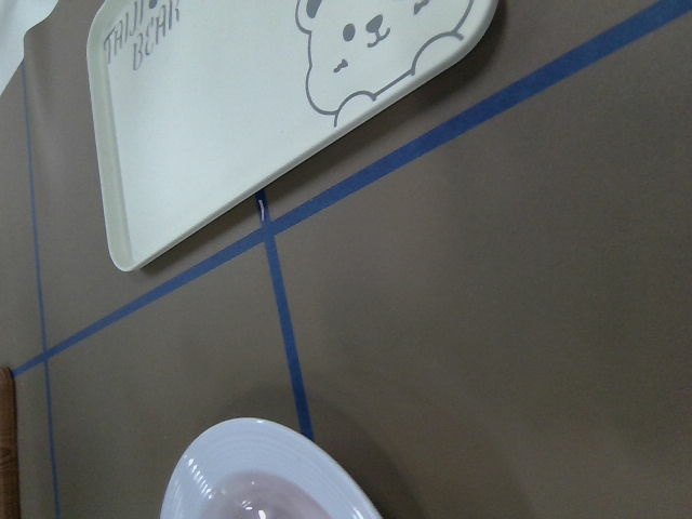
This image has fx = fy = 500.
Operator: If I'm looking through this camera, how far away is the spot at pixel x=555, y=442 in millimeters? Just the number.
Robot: 207
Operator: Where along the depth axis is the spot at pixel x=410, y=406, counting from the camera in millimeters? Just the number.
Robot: 254
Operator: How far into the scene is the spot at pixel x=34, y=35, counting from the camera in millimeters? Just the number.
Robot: 640
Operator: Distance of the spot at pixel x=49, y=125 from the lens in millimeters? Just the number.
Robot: 591
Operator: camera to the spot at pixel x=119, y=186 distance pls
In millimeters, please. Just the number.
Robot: 459
